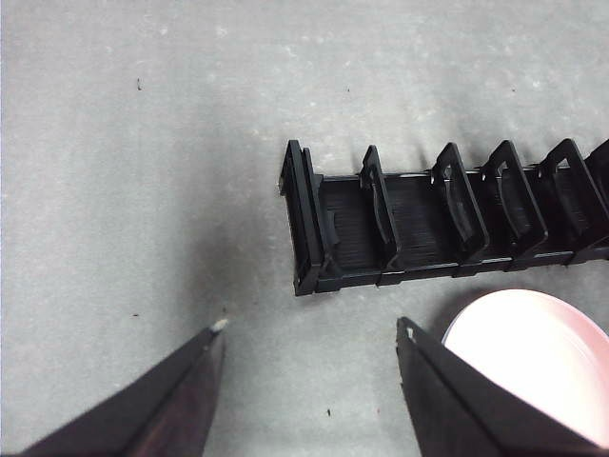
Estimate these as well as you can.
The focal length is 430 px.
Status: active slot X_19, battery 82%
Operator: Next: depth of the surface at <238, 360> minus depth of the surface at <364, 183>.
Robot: -6.7 cm
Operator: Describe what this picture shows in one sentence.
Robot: A black rack with upright dividers sits on a grey surface beside a pale pink round dish, with two dark gripper fingers at the bottom edge.
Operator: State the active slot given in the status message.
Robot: X_19
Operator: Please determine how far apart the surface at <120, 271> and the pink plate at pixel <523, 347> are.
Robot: 38.3 cm
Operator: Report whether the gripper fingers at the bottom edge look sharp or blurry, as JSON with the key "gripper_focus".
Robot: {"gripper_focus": "blurry"}
